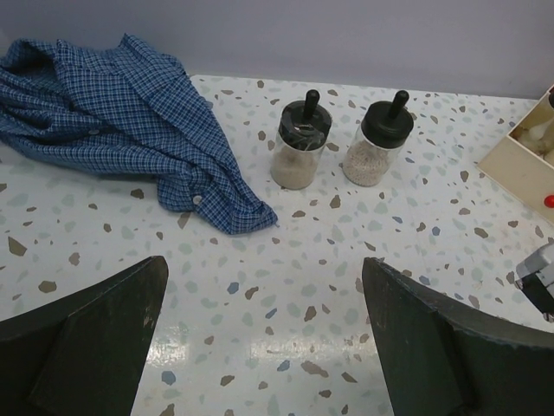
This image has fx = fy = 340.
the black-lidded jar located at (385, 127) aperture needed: 6.0cm
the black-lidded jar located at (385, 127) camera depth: 41.4cm
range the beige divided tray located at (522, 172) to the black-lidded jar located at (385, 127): 25.4cm
